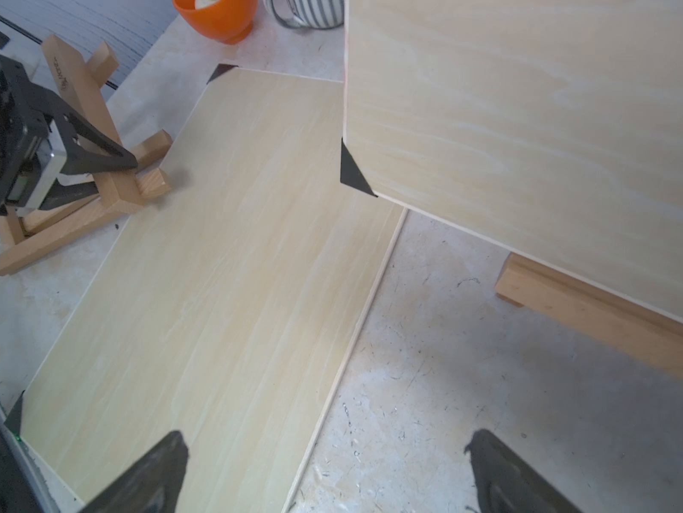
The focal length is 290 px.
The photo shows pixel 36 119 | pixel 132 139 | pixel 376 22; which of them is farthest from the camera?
pixel 132 139

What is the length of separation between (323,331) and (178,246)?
18.4 cm

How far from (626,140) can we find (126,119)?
510 mm

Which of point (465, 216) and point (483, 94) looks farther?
point (465, 216)

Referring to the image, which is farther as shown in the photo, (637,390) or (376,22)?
(637,390)

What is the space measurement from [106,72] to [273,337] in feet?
1.048

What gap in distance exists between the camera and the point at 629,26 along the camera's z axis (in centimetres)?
10.0

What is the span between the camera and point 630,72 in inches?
4.18

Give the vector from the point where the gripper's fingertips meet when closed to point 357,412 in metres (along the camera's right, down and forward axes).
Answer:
(0.015, 0.054, 0.118)

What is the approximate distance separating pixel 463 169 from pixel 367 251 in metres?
0.107

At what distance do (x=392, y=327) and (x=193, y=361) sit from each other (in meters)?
0.181

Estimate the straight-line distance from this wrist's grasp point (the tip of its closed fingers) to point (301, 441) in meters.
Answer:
0.144

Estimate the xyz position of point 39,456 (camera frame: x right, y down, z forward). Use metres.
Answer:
(-0.293, 0.180, 0.254)

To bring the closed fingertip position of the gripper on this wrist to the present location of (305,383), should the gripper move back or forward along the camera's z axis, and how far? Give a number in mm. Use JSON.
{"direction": "forward", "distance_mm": 133}

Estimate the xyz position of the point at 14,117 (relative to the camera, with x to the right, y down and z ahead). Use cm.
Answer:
(-23.3, -9.2, 20.0)

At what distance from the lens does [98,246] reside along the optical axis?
0.327m

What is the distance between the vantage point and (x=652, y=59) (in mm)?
102

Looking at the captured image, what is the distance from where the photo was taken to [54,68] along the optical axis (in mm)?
281

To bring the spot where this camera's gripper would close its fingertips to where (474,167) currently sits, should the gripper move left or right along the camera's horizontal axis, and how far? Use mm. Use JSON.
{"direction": "right", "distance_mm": 74}

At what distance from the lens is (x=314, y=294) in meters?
0.248

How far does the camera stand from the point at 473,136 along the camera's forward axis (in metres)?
0.148

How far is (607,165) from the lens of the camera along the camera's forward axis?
0.127 metres

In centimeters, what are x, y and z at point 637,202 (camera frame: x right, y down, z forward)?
(12.8, -2.1, 13.0)

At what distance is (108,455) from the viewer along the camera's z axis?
0.240m

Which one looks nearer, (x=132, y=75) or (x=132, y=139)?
(x=132, y=139)

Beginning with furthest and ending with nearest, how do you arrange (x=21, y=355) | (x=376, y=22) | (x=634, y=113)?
1. (x=21, y=355)
2. (x=376, y=22)
3. (x=634, y=113)

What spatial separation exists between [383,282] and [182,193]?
24.8cm
